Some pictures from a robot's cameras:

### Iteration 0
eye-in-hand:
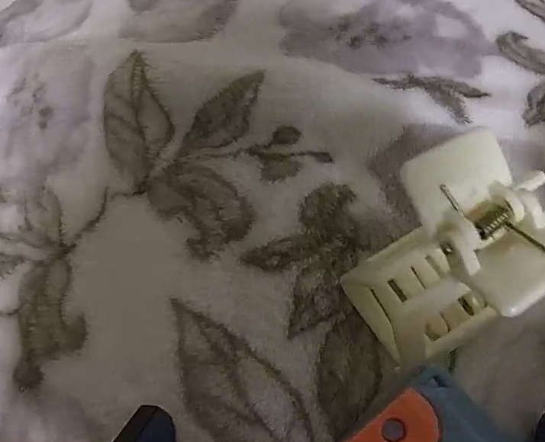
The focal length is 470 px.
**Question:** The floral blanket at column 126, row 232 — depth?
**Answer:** Approximately 13.7 cm.

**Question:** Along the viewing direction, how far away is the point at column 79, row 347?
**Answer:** Approximately 12.4 cm.


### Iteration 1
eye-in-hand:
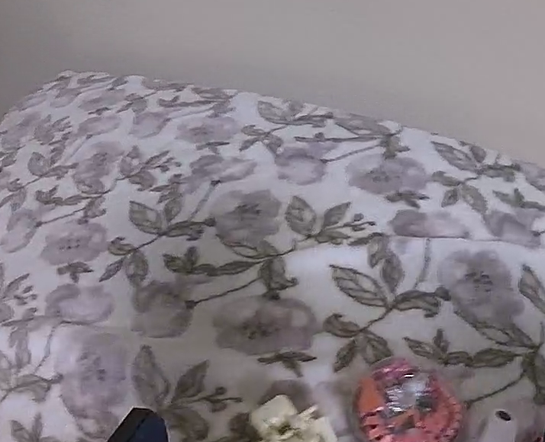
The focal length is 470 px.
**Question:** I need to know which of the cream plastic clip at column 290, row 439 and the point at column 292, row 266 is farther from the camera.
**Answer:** The point at column 292, row 266.


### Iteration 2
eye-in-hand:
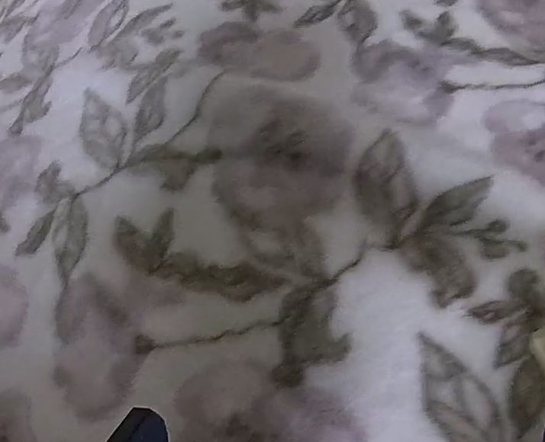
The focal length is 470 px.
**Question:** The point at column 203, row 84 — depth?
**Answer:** Approximately 23.0 cm.

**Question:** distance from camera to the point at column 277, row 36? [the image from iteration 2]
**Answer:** Approximately 24.6 cm.


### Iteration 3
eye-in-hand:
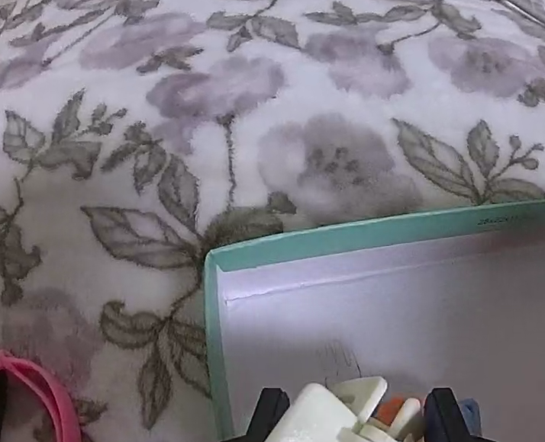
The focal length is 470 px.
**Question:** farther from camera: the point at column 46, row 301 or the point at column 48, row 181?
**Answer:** The point at column 48, row 181.

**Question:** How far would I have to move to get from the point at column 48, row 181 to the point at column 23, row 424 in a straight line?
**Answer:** Approximately 11.4 cm.

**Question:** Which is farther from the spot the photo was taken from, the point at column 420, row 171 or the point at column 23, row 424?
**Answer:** The point at column 420, row 171.


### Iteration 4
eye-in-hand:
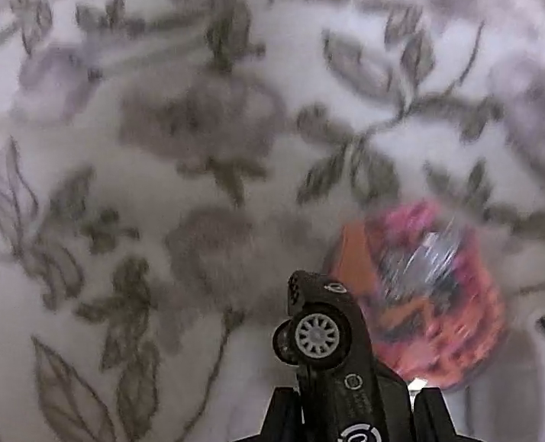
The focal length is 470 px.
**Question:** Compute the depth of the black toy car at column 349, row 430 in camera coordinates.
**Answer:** Approximately 9.2 cm.

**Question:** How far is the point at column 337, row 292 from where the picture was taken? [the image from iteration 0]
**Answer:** Approximately 12.2 cm.

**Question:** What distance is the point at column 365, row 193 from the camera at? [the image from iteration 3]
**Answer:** Approximately 19.9 cm.


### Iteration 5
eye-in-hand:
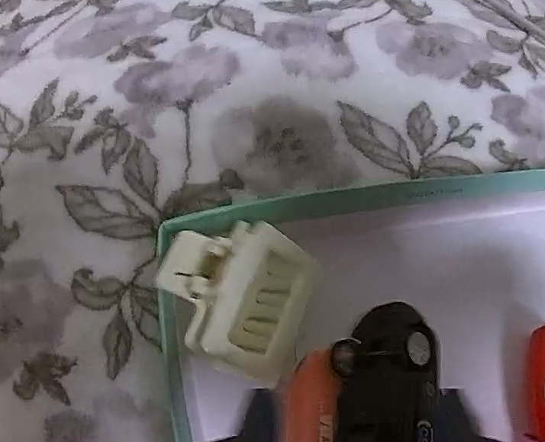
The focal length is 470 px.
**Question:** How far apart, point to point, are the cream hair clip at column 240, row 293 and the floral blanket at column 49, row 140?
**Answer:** Approximately 15.9 cm.

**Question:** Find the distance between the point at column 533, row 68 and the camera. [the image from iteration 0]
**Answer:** Approximately 14.6 cm.

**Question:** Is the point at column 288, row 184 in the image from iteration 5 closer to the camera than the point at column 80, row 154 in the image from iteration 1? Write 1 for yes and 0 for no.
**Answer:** 1

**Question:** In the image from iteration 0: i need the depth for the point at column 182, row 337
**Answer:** Approximately 12.2 cm.

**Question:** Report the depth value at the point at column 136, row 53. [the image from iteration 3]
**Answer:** Approximately 26.0 cm.

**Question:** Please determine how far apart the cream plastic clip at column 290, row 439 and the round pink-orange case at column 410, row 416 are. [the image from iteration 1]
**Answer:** Approximately 7.4 cm.

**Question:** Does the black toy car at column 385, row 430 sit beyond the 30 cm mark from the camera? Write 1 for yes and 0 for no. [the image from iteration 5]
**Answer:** 0

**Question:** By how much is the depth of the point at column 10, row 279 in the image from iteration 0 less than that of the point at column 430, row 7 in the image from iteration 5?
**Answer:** 15.7 cm.

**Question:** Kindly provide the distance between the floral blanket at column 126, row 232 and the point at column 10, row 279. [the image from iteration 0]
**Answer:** Approximately 4.5 cm.

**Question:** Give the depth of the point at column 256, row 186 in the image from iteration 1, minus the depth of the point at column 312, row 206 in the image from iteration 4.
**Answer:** 25.9 cm.

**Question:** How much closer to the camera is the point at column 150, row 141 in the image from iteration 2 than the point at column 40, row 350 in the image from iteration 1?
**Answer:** 10.7 cm.

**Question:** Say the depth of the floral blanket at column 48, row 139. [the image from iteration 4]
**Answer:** Approximately 19.6 cm.

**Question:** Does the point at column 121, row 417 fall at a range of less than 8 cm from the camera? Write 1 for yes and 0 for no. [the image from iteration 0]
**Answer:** 0

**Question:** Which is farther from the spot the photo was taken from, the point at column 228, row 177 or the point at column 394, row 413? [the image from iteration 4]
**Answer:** The point at column 228, row 177.

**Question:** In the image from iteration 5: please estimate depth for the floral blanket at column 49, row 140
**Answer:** Approximately 23.7 cm.

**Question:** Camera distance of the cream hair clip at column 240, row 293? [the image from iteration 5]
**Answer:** Approximately 14.9 cm.

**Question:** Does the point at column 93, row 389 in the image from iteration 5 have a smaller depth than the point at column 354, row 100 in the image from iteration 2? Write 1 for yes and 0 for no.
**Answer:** 1

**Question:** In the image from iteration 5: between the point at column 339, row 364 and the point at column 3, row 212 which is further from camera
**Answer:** The point at column 3, row 212.

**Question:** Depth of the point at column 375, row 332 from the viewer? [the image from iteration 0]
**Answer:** Approximately 11.4 cm.

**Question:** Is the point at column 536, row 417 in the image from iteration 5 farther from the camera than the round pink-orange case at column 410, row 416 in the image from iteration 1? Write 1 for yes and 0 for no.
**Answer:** 0

